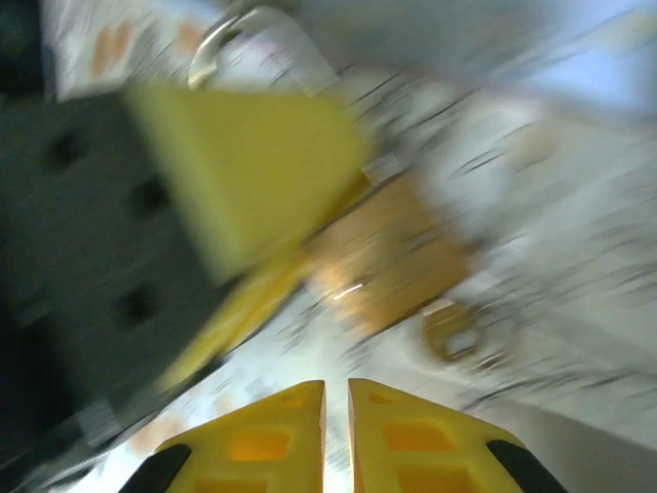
<question>How much more remote from the camera is the surface at (344, 469) than the surface at (317, 176)? A rough figure will do.</question>
<answer>4 cm.</answer>
<question>depth of the surface at (268, 60) relative to the surface at (580, 289), how much more
A rough figure will do.</question>
<answer>By about 7 cm.</answer>
<question>Let me know the depth of the surface at (162, 334). A rough figure will do.</question>
<answer>It's roughly 6 cm from the lens.</answer>
<question>Along the viewing direction, how far away is the surface at (240, 319)? A rough figure will do.</question>
<answer>That's 8 cm.</answer>
<question>how far is it the surface at (580, 289) to the surface at (426, 238)
A rough figure will do.</question>
<answer>Just about 3 cm.</answer>
<question>I'd like to know the distance between the surface at (344, 469) and the surface at (268, 60). A rough figure will do.</question>
<answer>14 cm or so.</answer>
